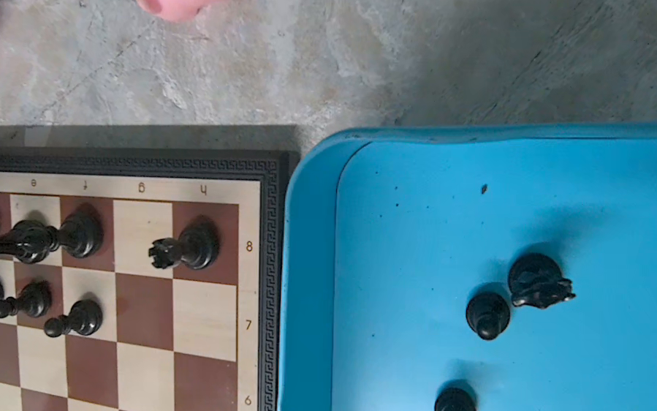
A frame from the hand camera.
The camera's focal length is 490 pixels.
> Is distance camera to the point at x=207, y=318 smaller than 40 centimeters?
yes
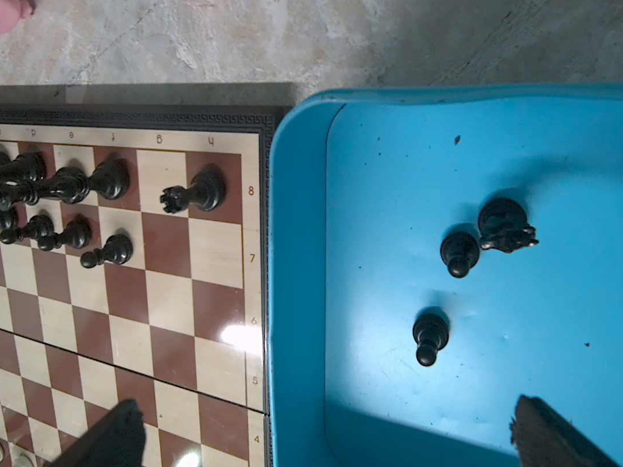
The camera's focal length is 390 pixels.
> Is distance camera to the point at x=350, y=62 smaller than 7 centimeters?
no
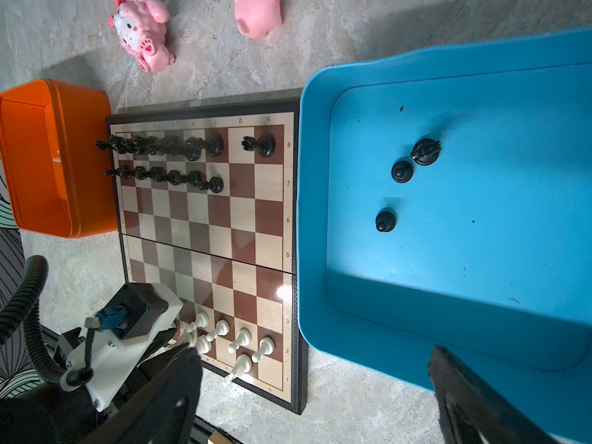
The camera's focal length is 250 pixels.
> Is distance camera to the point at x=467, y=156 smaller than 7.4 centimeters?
no
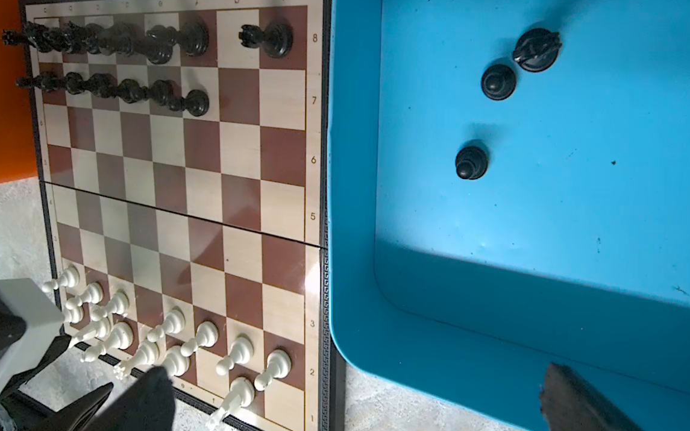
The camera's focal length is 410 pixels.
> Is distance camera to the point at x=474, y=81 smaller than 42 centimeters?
yes
